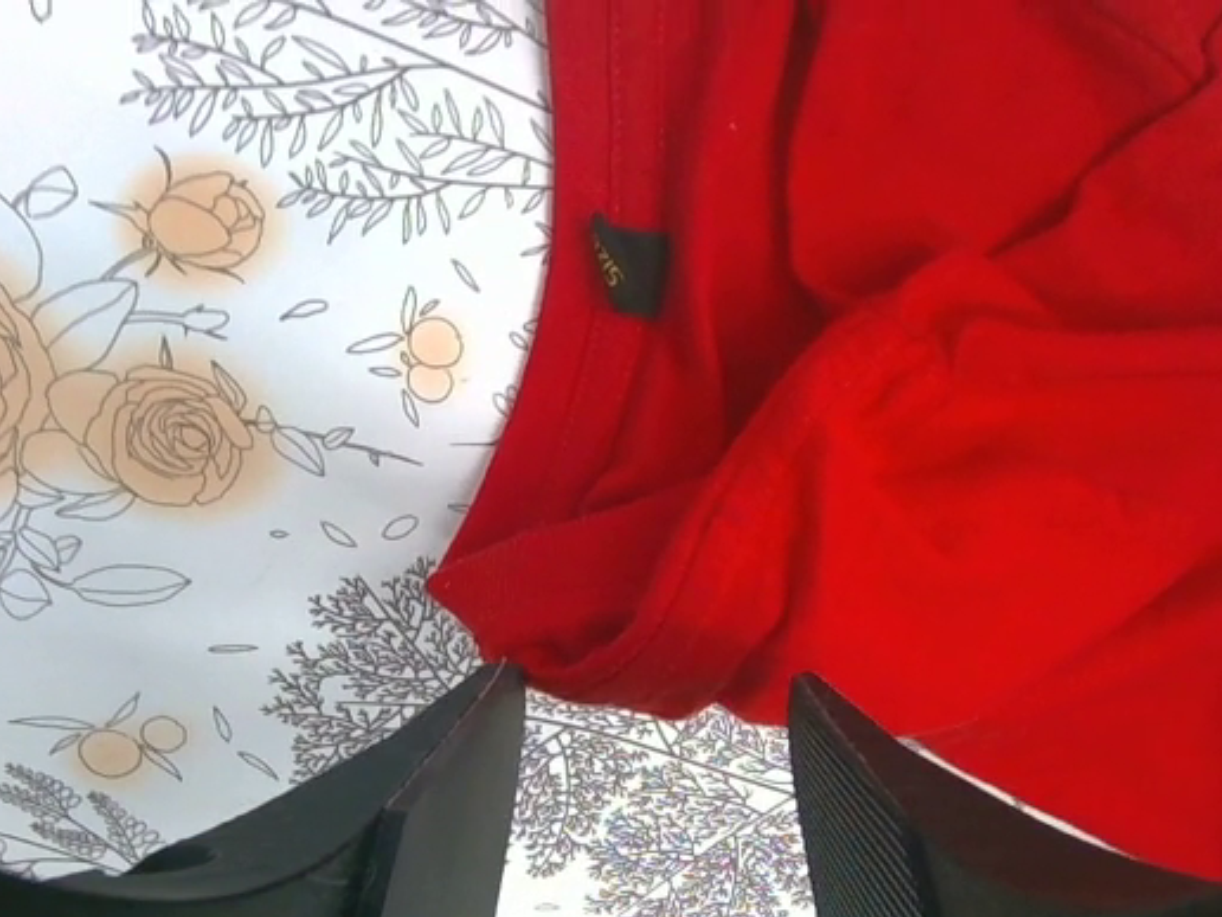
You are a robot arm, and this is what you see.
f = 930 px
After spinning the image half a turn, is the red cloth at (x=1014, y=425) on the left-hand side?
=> yes
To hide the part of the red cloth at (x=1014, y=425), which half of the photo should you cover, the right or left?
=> right
